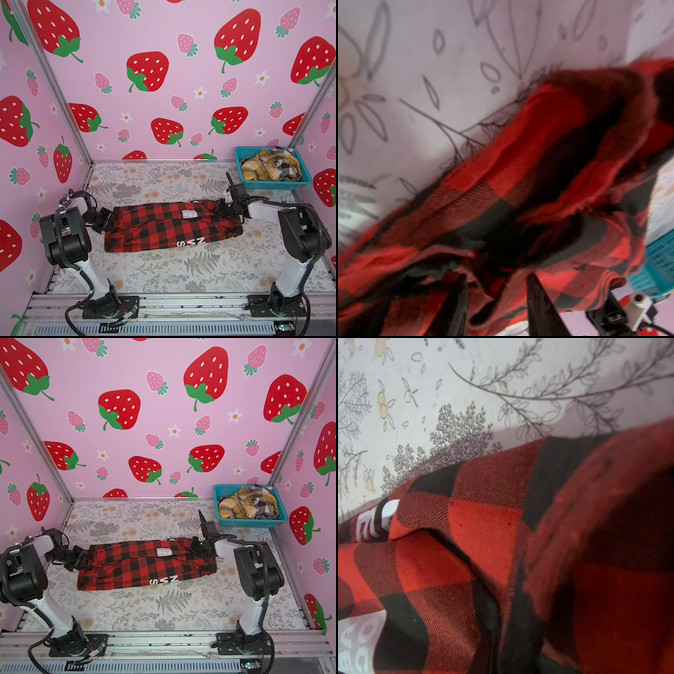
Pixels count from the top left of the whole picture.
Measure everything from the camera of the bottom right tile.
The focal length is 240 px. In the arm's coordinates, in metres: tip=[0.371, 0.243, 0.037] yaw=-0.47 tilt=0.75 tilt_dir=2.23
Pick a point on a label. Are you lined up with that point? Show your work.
Label: at (357, 644)
Where the gripper would land if lowered straight down: (529, 619)
Error right in the picture ≈ -0.103 m
Error up in the picture ≈ -0.039 m
Picture right, in the arm's axes = (cos(yaw), sin(yaw)) = (cos(-0.47), sin(-0.47)) = (0.892, -0.453)
Picture up, in the arm's axes = (-sin(yaw), cos(yaw)) = (0.453, 0.892)
Move = error right * picture right + error up * picture up = -0.103 * (0.892, -0.453) + (-0.039) * (0.453, 0.892) = (-0.110, 0.012) m
Goal = tip + move = (0.371, 0.243) + (-0.110, 0.012) = (0.261, 0.255) m
Distance to move = sqrt((-0.110)^2 + 0.012^2) = 0.111 m
Lined up (within 0.02 m)? 0.111 >= 0.02, so no
